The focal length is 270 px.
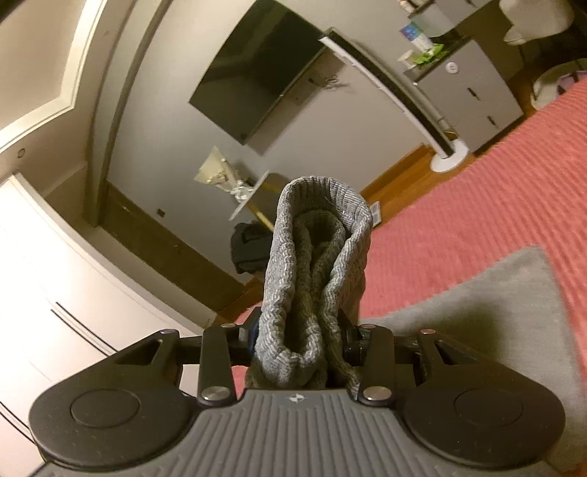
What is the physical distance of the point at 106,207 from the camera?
2.813 m

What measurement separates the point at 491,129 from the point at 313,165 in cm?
129.7

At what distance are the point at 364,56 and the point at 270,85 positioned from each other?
2.183 ft

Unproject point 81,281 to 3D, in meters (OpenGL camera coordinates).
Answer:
(-1.341, -0.205, -1.312)

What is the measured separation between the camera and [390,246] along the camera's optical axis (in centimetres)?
51.7

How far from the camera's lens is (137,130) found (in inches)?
80.12

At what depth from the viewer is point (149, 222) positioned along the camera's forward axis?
277.0 centimetres

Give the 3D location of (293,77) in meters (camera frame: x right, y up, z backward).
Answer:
(-0.024, 1.074, -1.483)

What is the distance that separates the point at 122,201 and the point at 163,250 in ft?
2.568

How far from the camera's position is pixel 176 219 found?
270.2 cm

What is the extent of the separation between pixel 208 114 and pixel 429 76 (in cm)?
151.3

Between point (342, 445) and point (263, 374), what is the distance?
51 mm

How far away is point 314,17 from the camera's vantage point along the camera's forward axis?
1180 mm

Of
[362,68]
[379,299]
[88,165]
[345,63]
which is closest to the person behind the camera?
[379,299]

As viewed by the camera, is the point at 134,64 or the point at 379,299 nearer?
the point at 379,299

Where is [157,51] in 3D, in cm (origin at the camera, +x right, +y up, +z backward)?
(-107.1, 151.2, -149.8)

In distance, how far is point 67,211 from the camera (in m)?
2.462

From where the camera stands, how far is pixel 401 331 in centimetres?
32.1

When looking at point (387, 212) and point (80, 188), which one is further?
point (80, 188)

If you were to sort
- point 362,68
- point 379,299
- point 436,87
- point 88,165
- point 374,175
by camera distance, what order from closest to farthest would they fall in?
point 379,299
point 436,87
point 362,68
point 374,175
point 88,165

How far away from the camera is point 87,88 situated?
4.955 feet

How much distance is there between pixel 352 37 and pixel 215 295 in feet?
9.917

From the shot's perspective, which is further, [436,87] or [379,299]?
[436,87]
